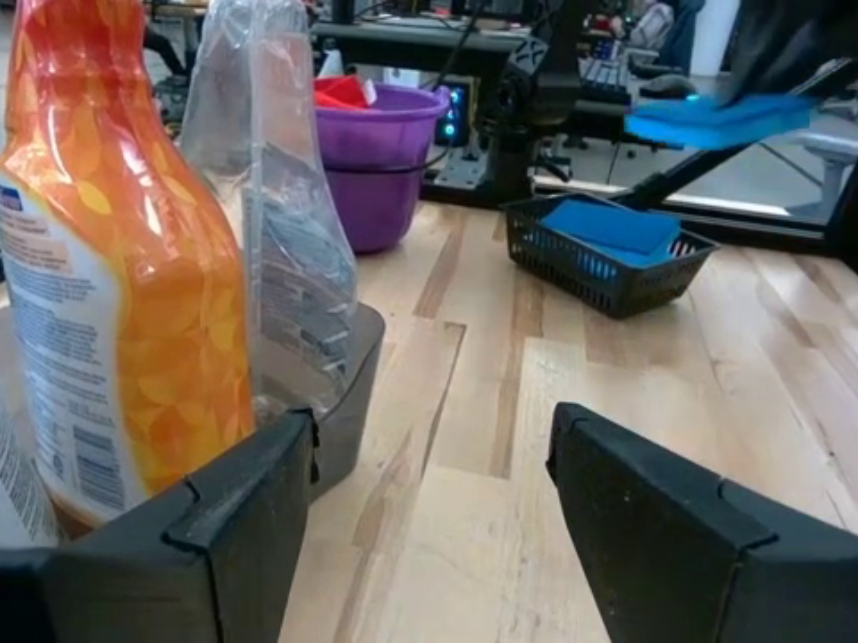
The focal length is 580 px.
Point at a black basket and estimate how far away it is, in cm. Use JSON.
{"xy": [621, 288], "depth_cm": 44.4}
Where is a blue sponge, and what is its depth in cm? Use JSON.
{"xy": [692, 124], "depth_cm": 38.7}
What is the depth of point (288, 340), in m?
0.250
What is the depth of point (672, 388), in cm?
38.4
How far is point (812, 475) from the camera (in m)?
0.316
